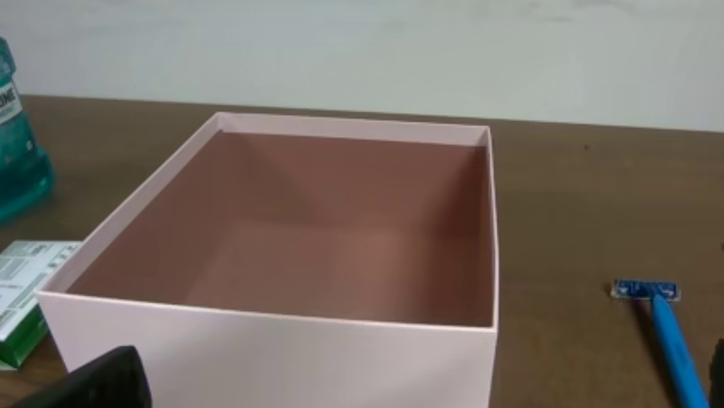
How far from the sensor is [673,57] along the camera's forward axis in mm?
542

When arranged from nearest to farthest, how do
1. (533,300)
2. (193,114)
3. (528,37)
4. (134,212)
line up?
(134,212) < (533,300) < (528,37) < (193,114)

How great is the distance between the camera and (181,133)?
60.4 centimetres

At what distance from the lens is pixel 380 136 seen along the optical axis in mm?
387

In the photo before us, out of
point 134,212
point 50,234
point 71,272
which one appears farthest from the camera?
point 50,234

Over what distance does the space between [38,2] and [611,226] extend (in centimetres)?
64.7

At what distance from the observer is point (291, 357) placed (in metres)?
0.24

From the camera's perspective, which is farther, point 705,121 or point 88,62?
point 88,62

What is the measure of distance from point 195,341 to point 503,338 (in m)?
0.18

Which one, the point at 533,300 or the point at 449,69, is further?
the point at 449,69

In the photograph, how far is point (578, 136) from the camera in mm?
570

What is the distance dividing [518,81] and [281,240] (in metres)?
0.32

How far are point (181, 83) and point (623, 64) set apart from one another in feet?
1.63

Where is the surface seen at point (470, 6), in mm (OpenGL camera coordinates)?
(111, 203, -554)

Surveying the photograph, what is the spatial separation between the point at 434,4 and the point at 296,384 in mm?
436

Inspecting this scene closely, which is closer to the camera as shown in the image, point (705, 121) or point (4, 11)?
point (705, 121)

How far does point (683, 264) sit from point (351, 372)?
281 millimetres

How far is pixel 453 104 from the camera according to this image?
0.62 m

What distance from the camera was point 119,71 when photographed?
0.67 meters

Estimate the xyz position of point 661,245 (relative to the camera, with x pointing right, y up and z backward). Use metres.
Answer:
(0.228, -0.032, -0.406)

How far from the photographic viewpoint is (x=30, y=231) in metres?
0.45

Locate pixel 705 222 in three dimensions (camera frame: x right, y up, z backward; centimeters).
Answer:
(27.9, -1.6, -42.8)

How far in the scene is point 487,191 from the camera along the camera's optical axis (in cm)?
32.7
